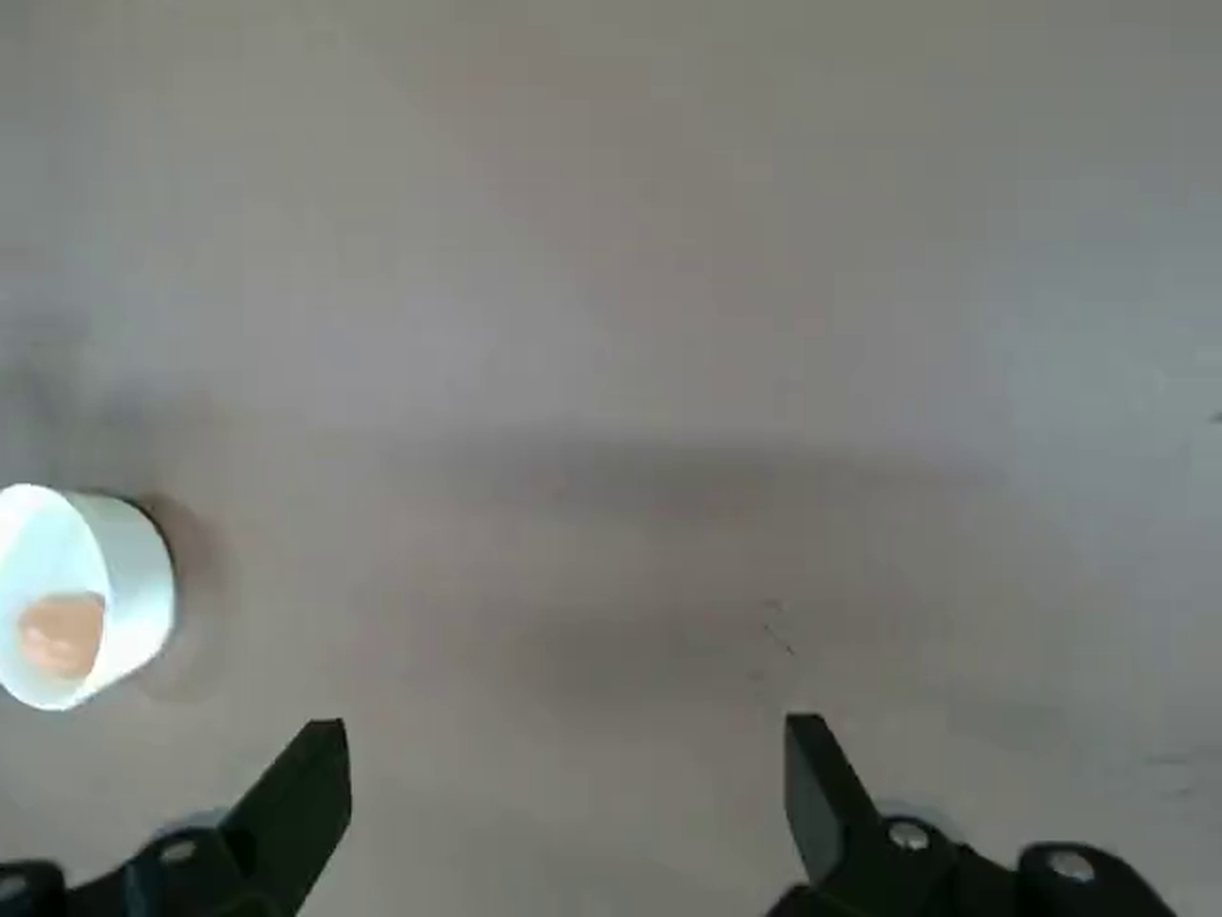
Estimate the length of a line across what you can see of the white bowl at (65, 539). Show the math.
True span ≈ 10.5 cm
Edge pixels: (87, 495), (87, 696)
Span in the image = 696 - 495 = 201 px
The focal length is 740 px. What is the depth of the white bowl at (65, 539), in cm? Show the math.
Distance from the camera = focal length × true span / span in the image = 740 × 10.5 / 201 = 38.7 cm
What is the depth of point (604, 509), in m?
0.31
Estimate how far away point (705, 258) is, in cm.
29.2
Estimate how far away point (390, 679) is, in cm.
35.6
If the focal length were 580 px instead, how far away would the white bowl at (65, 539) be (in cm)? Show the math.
Distance from the camera = focal length × true span / span in the image = 580 × 10.5 / 201 = 30.3 cm
